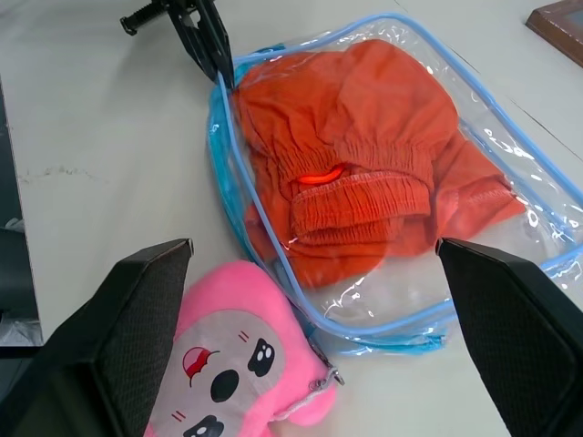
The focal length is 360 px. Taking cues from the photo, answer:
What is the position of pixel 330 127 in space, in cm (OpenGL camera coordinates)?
(2.9, 6.0, -23.9)

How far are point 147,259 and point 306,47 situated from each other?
289 mm

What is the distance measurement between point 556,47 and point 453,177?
0.860ft

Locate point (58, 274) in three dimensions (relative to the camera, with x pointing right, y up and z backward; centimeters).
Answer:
(-14.9, -3.8, -23.4)

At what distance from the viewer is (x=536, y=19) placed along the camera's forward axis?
37.5 centimetres

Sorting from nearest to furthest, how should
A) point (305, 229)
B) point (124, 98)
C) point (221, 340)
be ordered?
point (221, 340)
point (305, 229)
point (124, 98)

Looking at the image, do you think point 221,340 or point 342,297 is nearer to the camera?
point 221,340

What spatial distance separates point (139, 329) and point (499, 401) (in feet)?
0.244

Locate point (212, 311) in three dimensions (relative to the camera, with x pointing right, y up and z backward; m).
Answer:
(-0.031, -0.040, -0.153)

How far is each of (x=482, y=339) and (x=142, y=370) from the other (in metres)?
0.073

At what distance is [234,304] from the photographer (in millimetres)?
157

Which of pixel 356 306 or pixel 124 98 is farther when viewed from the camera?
pixel 124 98

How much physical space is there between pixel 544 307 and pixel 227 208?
195 millimetres

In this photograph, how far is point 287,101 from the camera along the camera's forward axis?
10.01 inches

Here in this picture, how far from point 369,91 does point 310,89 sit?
1.67 inches

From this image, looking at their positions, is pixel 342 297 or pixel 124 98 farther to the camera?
pixel 124 98

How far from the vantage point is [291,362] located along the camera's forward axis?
154mm

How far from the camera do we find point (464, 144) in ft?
0.788

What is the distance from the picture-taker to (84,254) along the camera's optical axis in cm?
24.2

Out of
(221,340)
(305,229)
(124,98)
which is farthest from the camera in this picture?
(124,98)

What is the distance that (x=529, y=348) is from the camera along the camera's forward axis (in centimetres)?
6.5

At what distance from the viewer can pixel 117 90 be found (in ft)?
1.049

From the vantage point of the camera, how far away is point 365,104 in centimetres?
24.7
